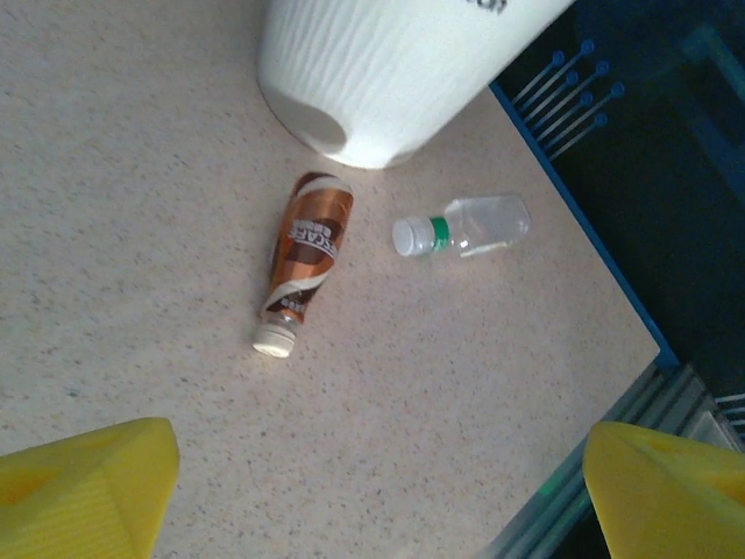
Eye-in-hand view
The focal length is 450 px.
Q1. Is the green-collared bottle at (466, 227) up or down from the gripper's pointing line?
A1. down

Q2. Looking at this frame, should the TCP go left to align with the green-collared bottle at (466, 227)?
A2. no

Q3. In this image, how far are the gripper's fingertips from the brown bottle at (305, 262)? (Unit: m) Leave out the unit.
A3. 0.297

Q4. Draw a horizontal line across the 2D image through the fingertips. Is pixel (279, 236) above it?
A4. yes

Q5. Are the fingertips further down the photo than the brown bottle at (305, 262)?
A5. yes

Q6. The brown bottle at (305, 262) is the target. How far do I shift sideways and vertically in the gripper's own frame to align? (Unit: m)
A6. left: 0.063, then down: 0.088

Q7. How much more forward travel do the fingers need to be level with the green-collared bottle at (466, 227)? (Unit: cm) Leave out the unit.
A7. 38.7

